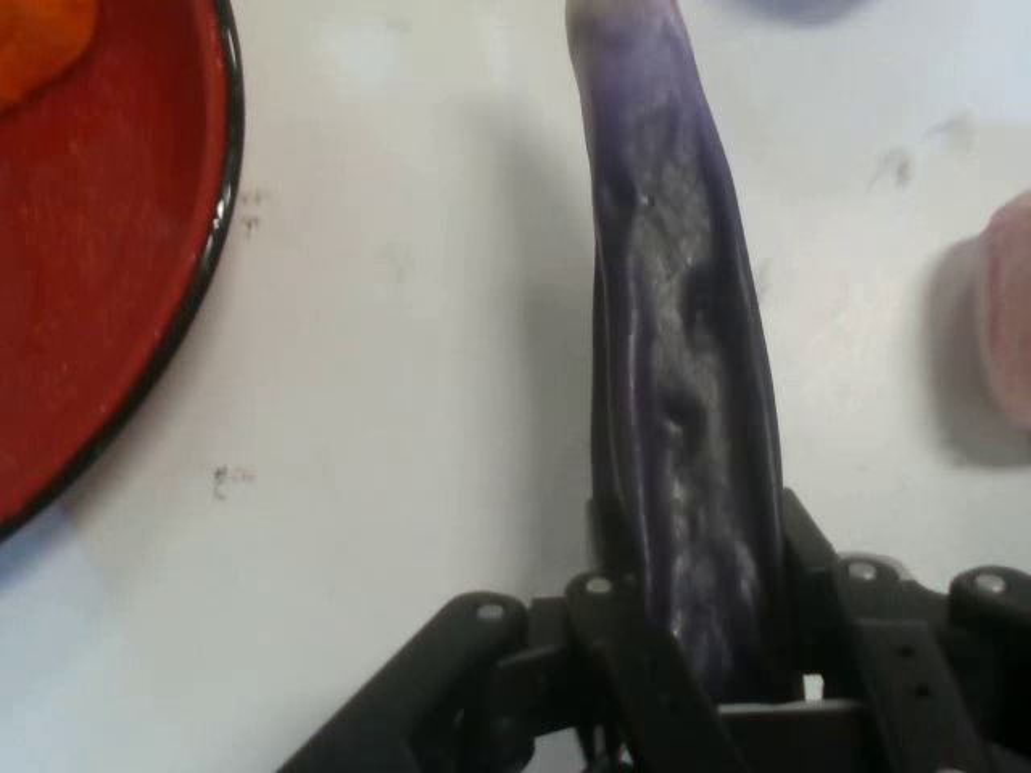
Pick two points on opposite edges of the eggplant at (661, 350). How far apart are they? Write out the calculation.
Real span ≈ 3.0 cm
Edges: (594, 355), (764, 344)
Apparent span = √((764 − 594)² + (355 − 344)²) = 170 px
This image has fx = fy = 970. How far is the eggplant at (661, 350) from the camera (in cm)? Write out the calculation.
Distance from the camera = focal length × real span / apparent span = 970 × 3.0 / 170 = 17.1 cm
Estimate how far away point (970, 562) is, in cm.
25.1
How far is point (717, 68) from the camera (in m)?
0.278
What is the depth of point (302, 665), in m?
0.244
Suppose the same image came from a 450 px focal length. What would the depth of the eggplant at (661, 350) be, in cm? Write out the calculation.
Distance from the camera = focal length × real span / apparent span = 450 × 3.0 / 170 = 7.9 cm
